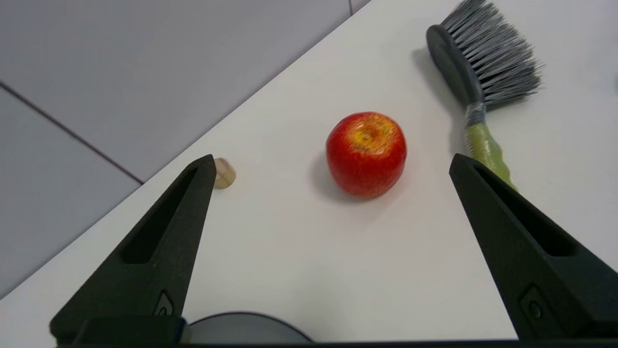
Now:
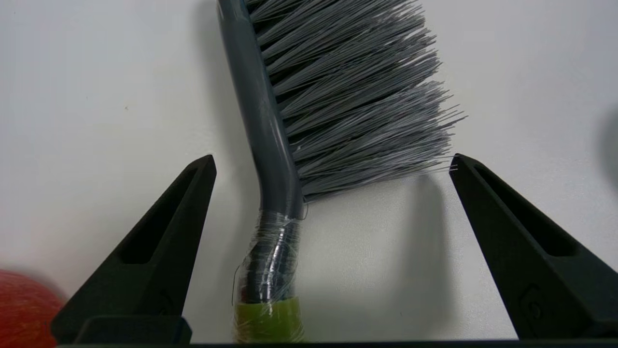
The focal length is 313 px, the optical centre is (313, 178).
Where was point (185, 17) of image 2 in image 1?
[405, 58]
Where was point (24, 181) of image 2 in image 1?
hidden
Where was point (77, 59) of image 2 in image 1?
[359, 77]
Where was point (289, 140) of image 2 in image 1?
[476, 83]
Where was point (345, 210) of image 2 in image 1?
[496, 116]
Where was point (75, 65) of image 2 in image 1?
[359, 80]
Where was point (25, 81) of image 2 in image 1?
[339, 87]
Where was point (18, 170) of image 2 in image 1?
hidden
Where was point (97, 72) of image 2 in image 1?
[370, 81]
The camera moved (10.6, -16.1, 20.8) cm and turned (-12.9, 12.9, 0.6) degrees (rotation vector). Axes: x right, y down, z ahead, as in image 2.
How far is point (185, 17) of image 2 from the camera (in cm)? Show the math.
Match in image 1: (405, 58)
Lens distortion: small
Without the rotation = (405, 58) rotated by (12.9, -12.9, -0.6) degrees = (336, -26)
Disparity in x = 336 - 185 = 151 px
Pixels from centre = 336 - 313 = 23 px
Depth = (focal length * move right - pixels from centre * move ahead) / disparity = (313 * 10.6 - 23 * 20.8) / 151 = (3317.8 - 478.4) / 151 = 2839.4 / 151 = 18.8 cm
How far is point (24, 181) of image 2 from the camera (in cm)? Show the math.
Match in image 1: hidden, so can't triangulate
Depth ≈ 15.7 cm
